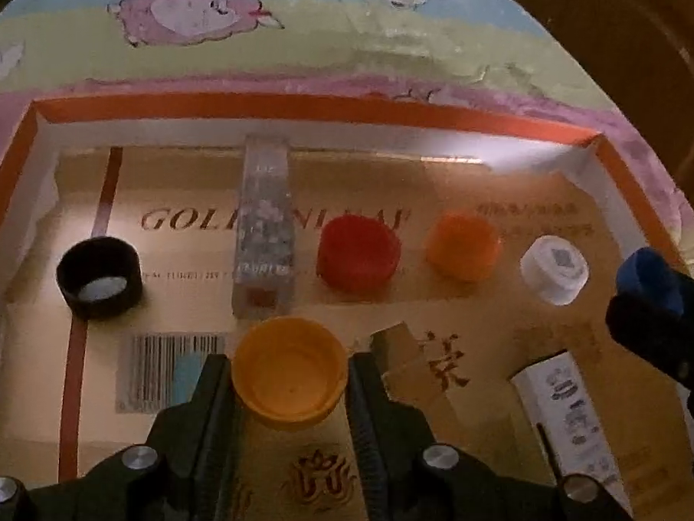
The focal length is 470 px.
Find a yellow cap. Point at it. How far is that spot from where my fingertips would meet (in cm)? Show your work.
Where the fingertips would meet: at (291, 369), depth ≈ 13.1 cm
Yellow cap: at (290, 381), depth ≈ 11.9 cm
Ahead = object depth − fingertip depth = 11.9 − 13.1 = -1.2 cm
Right of the fingertips ≈ 0.0 cm
Down from the fingertips ≈ 0.0 cm
Distance = √(ahead² + right² + down²) = √((-1.2)² + 0.0² + 0.0²) = 1.2 cm
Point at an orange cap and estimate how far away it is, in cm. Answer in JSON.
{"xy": [463, 245], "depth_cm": 17.7}
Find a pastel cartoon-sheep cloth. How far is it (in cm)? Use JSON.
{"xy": [221, 48], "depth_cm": 28.1}
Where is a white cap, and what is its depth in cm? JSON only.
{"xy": [554, 268], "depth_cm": 17.2}
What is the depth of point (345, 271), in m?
0.164
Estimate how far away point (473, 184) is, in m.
0.219
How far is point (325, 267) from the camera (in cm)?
16.9
